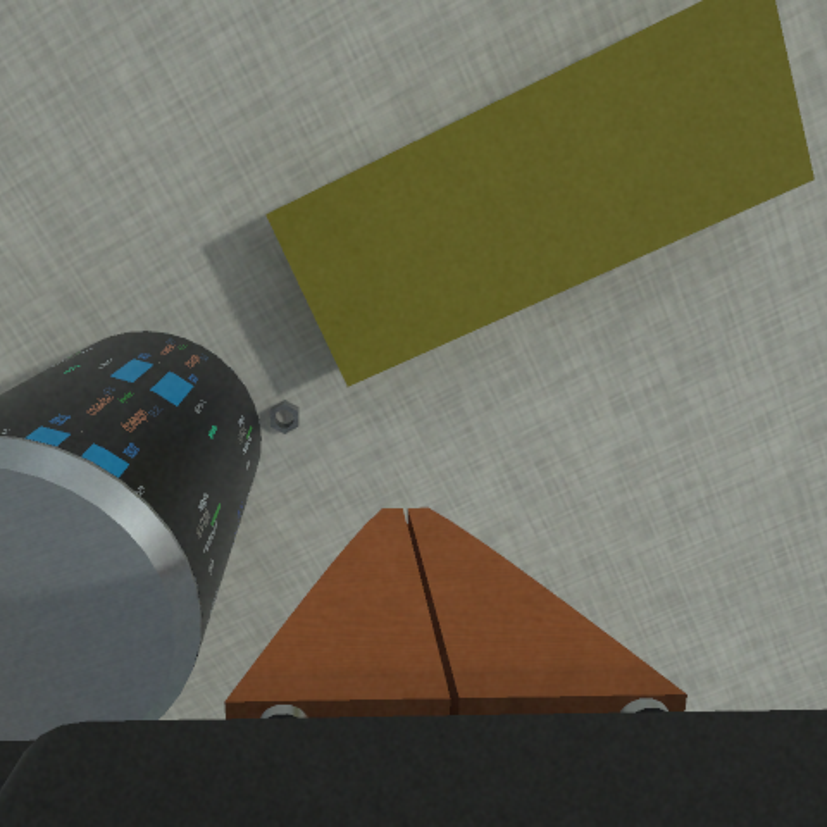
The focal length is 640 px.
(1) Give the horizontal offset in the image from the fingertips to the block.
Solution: right by 4.4 centimeters
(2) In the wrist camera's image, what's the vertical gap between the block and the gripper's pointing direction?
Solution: up by 6.7 centimeters
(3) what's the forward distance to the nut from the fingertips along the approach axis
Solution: 9.8 centimeters
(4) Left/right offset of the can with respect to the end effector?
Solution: left by 6.6 centimeters
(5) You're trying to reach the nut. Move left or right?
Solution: left
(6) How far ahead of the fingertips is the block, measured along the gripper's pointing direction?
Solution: 7.1 centimeters
